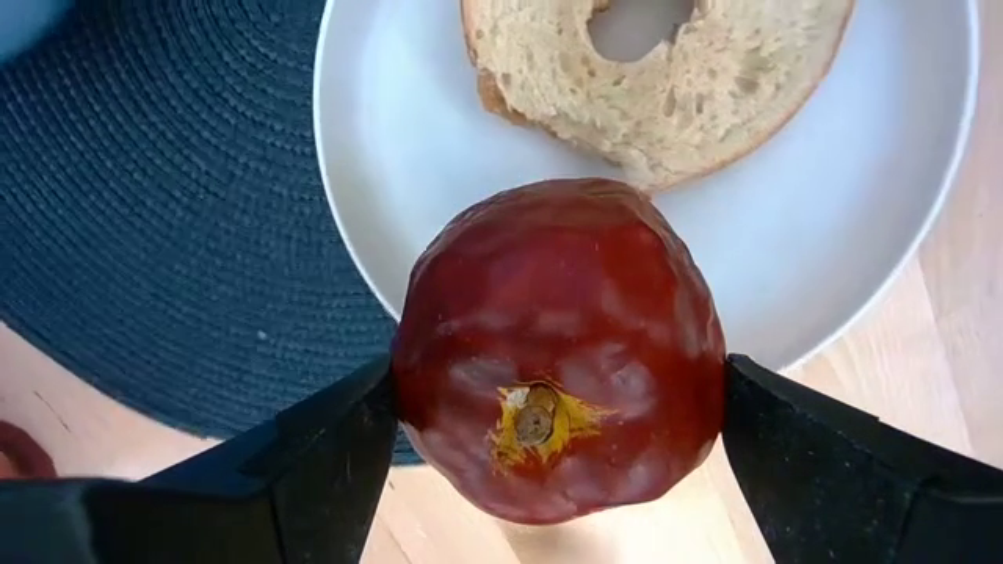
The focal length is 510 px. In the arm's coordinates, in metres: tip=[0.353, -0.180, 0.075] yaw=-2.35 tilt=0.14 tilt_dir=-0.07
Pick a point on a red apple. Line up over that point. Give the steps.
Red apple: pixel (558, 345)
Going straight down, the gripper lands at: (553, 376)
Offset right in the picture ≈ 0.002 m
Offset up in the picture ≈ 0.016 m
Picture right, in the arm's axes = (cos(yaw), sin(yaw)) = (cos(-2.35), sin(-2.35)) = (-0.703, -0.711)
Picture up, in the arm's axes = (-sin(yaw), cos(yaw)) = (0.711, -0.703)
Move = offset right × picture right + offset up × picture up = 0.002 × (-0.703, -0.711) + 0.016 × (0.711, -0.703) = (0.010, -0.013) m
New position = tip + move = (0.353, -0.180) + (0.010, -0.013) = (0.363, -0.193) m
Length of the move = √(0.010² + (-0.013)²) = 0.016 m
Already lined up (within 0.02 m)? 0.016 < 0.02, so yes
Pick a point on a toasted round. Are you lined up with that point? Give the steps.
Toasted round: pixel (674, 79)
Going straight down, the gripper lands at: (553, 376)
Offset right in the picture ≈ 0.033 m
Offset up in the picture ≈ 0.068 m
Picture right, in the arm's axes = (cos(yaw), sin(yaw)) = (cos(-2.35), sin(-2.35)) = (-0.703, -0.711)
Picture up, in the arm's axes = (-sin(yaw), cos(yaw)) = (0.711, -0.703)
Move = offset right × picture right + offset up × picture up = 0.033 × (-0.703, -0.711) + 0.068 × (0.711, -0.703) = (0.025, -0.071) m
New position = tip + move = (0.353, -0.180) + (0.025, -0.071) = (0.378, -0.251) m
Length of the move = √(0.025² + (-0.071)²) = 0.075 m
Lined up (within 0.02 m)? 0.075 ≥ 0.02, so no
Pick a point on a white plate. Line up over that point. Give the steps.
White plate: pixel (848, 235)
Going straight down, the gripper lands at: (553, 376)
Offset right in the picture ≈ 0.094 m
Offset up in the picture ≈ 0.023 m
Picture right, in the arm's axes = (cos(yaw), sin(yaw)) = (cos(-2.35), sin(-2.35)) = (-0.703, -0.711)
Picture up, in the arm's axes = (-sin(yaw), cos(yaw)) = (0.711, -0.703)
Move = offset right × picture right + offset up × picture up = 0.094 × (-0.703, -0.711) + 0.023 × (0.711, -0.703) = (-0.050, -0.083) m
New position = tip + move = (0.353, -0.180) + (-0.050, -0.083) = (0.303, -0.263) m
Length of the move = √((-0.050)² + (-0.083)²) = 0.097 m
Already lined up (within 0.02 m)? 0.097 ≥ 0.02, so no
